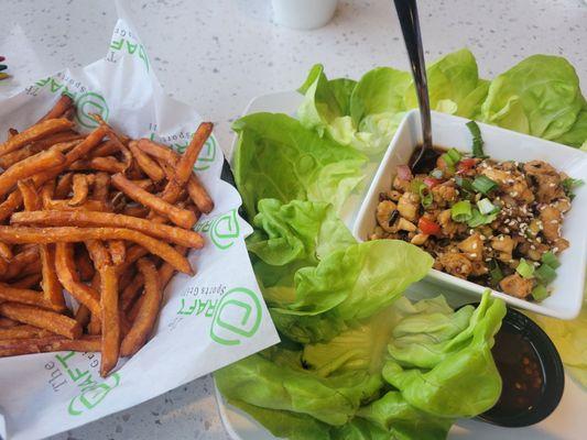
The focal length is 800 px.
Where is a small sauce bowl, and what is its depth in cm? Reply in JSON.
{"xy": [525, 373], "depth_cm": 44.7}
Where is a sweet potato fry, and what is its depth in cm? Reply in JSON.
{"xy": [111, 222], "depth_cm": 47.8}
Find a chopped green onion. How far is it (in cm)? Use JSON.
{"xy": [476, 140], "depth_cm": 52.0}
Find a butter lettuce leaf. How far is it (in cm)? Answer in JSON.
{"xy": [291, 163], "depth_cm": 53.6}
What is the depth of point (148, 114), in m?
0.55
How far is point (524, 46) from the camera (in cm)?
66.5
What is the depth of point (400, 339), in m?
0.47
